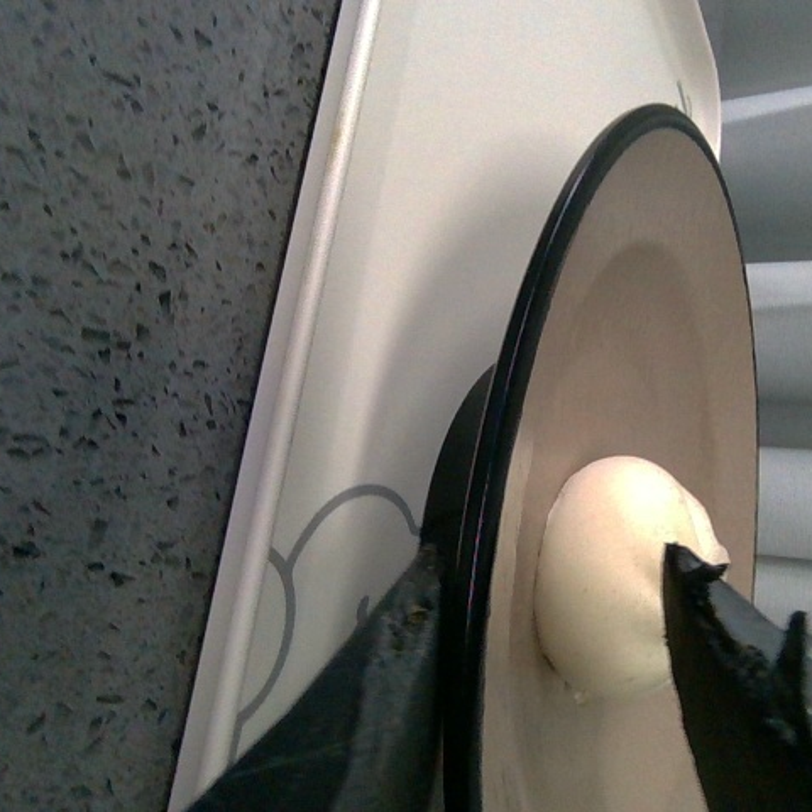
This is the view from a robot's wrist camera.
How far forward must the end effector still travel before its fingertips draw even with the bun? 1.2 inches
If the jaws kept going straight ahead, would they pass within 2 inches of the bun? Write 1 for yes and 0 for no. 1
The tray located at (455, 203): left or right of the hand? Left
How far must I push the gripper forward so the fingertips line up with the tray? 3.7 inches
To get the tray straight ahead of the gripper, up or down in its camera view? Up
